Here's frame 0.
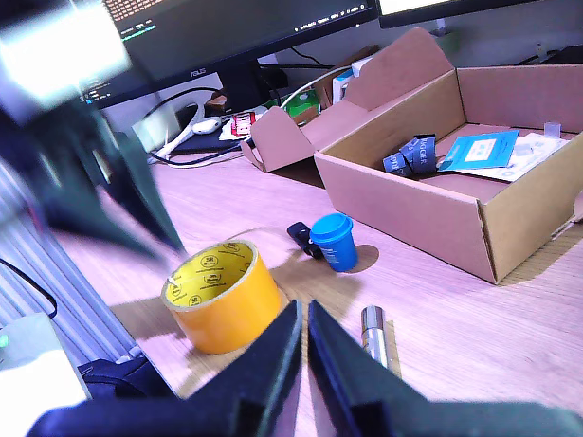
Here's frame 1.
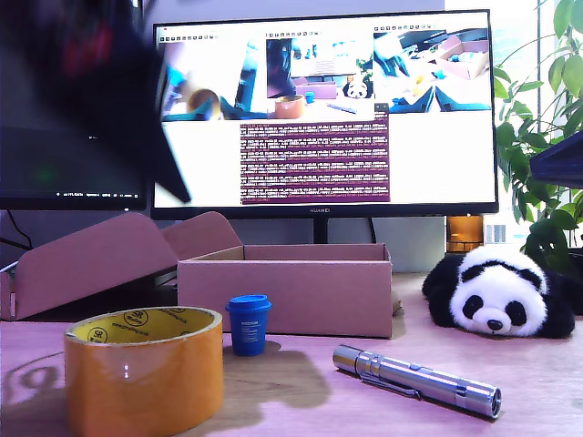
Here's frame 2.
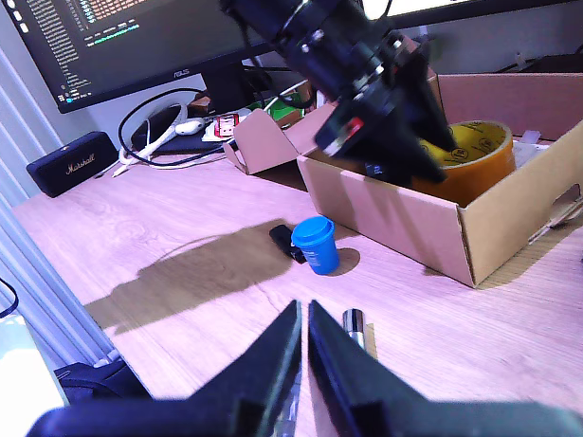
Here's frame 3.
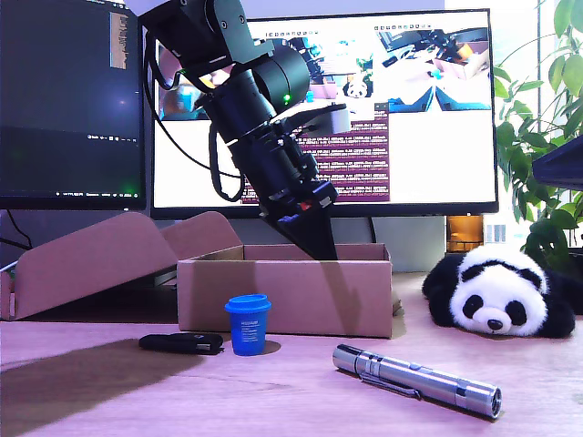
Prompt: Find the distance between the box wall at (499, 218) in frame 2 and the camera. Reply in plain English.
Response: 28.4 centimetres.

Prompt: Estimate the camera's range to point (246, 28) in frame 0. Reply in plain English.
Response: It's 73.2 centimetres away.

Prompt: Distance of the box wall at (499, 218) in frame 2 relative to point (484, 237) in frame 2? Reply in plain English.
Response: Best guess: 1.7 centimetres.

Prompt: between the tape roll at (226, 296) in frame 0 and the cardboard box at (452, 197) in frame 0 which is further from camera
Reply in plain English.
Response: The tape roll, it's more distant.

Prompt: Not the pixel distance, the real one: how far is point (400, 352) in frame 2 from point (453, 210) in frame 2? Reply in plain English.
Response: approx 9.6 centimetres

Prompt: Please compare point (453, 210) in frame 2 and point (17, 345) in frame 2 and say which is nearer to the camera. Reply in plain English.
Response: I'd say point (453, 210) in frame 2.

